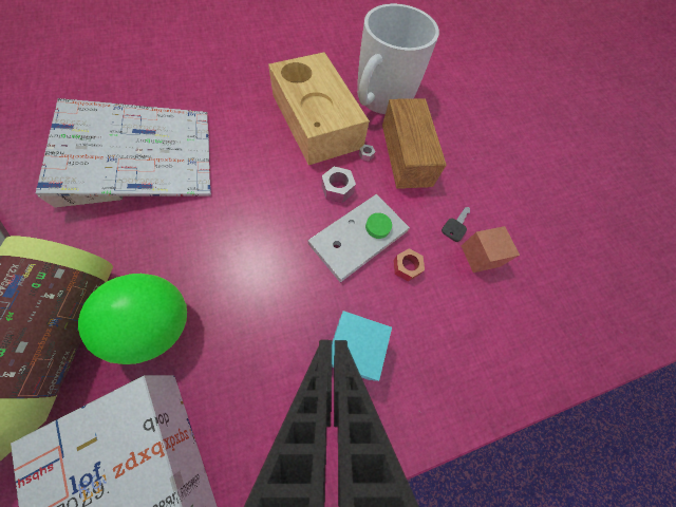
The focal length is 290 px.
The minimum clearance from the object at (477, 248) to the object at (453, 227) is 0.5 cm.
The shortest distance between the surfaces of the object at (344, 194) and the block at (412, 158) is 4.9 cm.
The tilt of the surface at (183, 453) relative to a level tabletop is 90°.
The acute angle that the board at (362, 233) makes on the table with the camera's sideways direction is 39°.
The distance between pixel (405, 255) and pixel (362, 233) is 4.6 cm.
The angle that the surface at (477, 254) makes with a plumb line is 0°.
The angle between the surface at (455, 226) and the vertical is 90°.
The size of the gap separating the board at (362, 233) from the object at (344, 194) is 1.7 cm.
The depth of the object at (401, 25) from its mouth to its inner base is 7.9 cm.
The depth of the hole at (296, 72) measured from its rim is 2.3 cm.
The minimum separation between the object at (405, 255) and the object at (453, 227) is 4.4 cm.
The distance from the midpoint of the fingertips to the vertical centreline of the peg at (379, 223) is 13.9 cm.
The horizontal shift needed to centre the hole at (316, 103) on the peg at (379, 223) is 14.8 cm.
